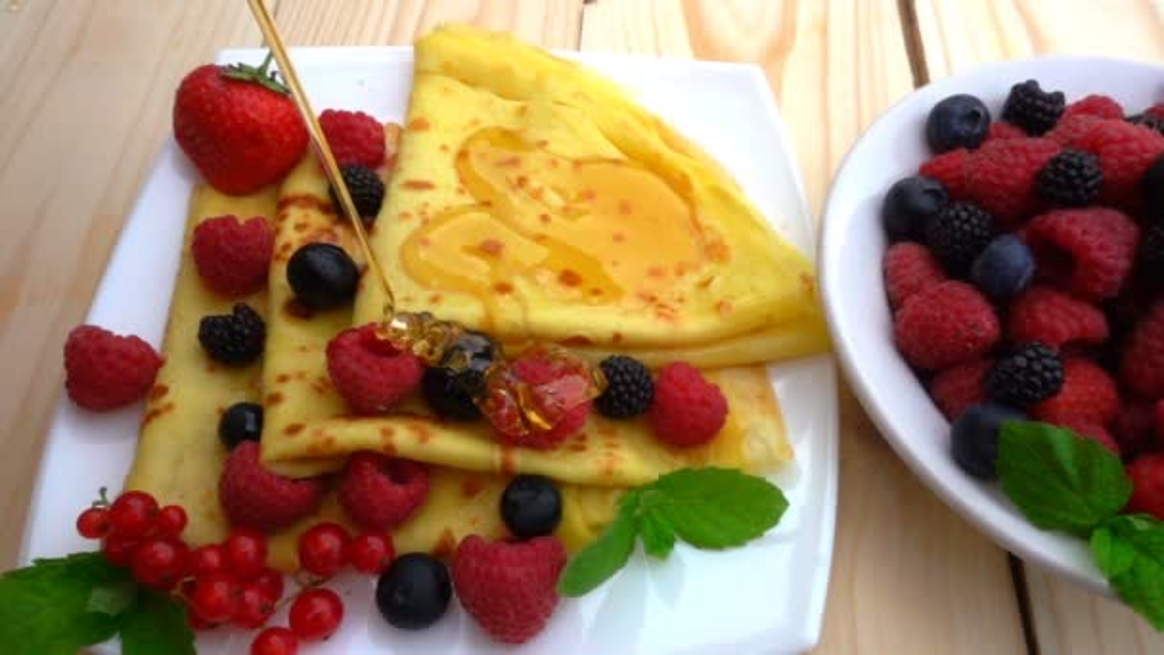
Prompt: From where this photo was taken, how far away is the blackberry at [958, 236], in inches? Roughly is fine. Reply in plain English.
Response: In camera coordinates, the blackberry at [958, 236] has a depth of 13 inches.

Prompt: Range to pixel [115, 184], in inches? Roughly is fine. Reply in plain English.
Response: Along the camera's viewing axis, pixel [115, 184] is 16 inches out.

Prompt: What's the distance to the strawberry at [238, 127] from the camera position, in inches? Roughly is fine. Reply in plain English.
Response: From the lens, the strawberry at [238, 127] is about 14 inches away.

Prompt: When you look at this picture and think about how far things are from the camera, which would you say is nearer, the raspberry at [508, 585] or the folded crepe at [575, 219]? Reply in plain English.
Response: Comparing how far the raspberry at [508, 585] and the folded crepe at [575, 219] are from the camera, the nearer is the raspberry.

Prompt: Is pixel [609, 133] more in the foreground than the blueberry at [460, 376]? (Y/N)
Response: N

